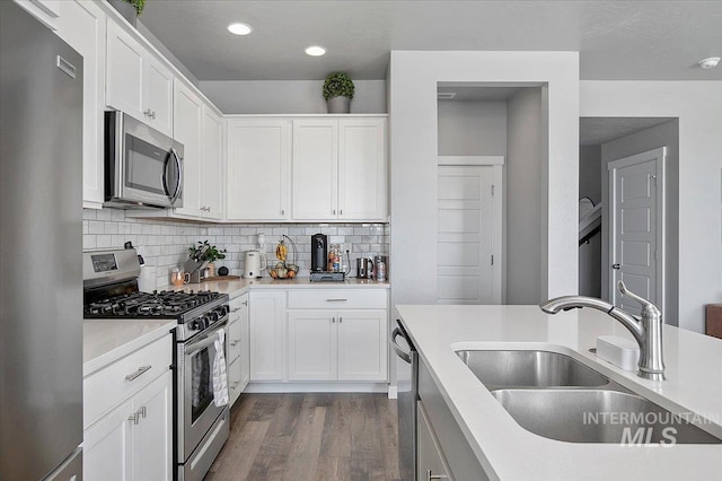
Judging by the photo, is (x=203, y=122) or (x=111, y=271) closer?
(x=111, y=271)

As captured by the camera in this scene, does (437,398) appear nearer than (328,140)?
Yes

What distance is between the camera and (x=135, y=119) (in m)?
2.23

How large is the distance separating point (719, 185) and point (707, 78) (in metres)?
1.01

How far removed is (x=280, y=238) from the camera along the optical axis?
4277mm

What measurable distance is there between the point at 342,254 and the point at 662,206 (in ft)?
10.9

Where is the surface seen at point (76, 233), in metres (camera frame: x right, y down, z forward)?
(-0.71, -0.02, 1.12)

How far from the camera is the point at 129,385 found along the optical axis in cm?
162

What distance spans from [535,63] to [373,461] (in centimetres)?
310

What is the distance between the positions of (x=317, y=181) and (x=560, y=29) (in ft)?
7.05

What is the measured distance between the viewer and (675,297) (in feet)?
14.6

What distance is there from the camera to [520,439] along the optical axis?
2.53ft

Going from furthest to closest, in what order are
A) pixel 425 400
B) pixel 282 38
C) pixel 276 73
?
pixel 276 73
pixel 282 38
pixel 425 400

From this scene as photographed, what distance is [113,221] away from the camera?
2.67 m

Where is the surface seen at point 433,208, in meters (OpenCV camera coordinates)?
(0.58, -0.25, 3.56)

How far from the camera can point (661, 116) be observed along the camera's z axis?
4250 millimetres

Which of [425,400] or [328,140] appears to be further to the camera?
[328,140]

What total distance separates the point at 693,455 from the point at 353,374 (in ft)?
10.0

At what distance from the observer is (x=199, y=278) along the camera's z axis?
144 inches

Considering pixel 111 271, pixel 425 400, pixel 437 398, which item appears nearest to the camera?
pixel 437 398

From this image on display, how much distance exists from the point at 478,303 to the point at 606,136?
101 inches

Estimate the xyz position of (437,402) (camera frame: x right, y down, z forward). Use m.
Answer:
(0.22, 0.46, 1.29)

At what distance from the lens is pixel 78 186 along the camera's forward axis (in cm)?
113
